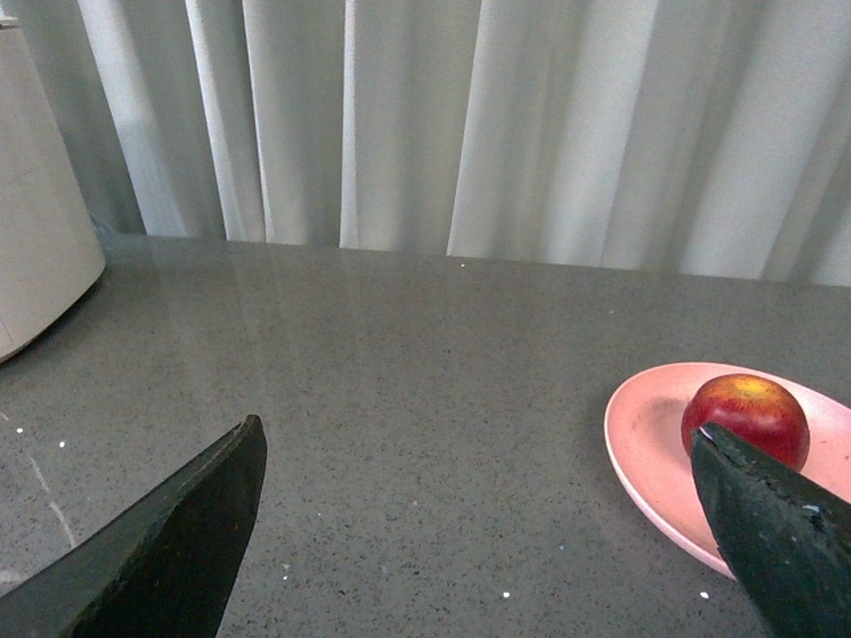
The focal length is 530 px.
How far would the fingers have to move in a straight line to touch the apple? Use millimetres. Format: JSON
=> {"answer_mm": 343}
